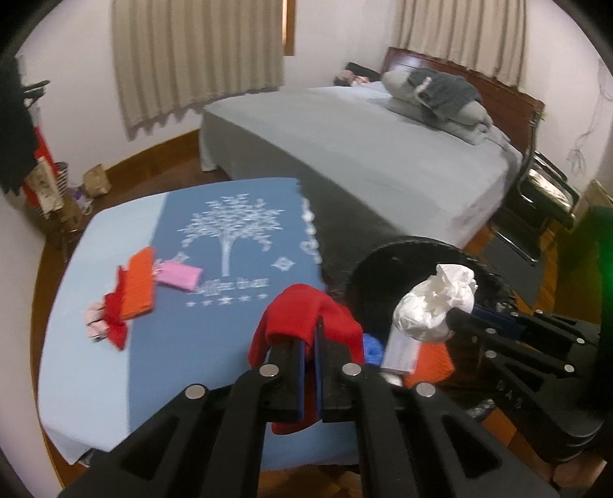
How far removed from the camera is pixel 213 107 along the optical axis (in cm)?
136.4

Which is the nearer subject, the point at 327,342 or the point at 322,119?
the point at 327,342

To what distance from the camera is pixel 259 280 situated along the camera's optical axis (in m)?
0.36

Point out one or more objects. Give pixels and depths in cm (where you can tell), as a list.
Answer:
- table [87,277]
- pink packet [177,275]: 33.7 cm
- bin [393,250]: 40.7 cm

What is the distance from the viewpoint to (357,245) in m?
0.73

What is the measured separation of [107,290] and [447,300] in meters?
0.51

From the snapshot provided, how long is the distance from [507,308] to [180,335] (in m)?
0.53

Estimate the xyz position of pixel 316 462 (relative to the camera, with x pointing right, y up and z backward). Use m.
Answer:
(0.012, -0.256, -0.201)

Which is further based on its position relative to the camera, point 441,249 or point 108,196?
point 108,196

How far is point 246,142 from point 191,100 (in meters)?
1.19

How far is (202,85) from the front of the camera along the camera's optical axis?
1.58m

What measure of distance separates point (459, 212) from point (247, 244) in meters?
0.62

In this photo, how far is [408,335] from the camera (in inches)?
6.65

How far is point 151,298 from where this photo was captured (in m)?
0.31

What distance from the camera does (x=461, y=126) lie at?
1094mm

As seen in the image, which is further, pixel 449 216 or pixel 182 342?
pixel 449 216

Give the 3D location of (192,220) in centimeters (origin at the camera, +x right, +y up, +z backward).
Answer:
(-23.4, 6.0, -45.2)

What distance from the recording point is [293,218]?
0.47 metres
